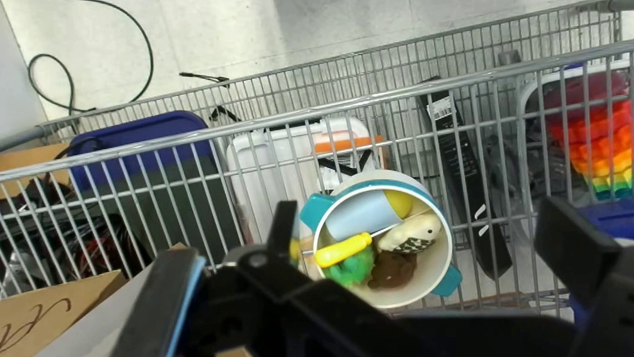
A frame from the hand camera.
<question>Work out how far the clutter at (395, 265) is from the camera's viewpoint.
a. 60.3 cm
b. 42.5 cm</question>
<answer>b.</answer>
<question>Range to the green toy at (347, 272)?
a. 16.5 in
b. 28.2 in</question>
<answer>a.</answer>
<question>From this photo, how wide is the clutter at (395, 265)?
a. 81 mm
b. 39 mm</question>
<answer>b.</answer>
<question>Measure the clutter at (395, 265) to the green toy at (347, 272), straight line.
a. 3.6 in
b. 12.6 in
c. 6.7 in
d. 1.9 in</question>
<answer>d.</answer>
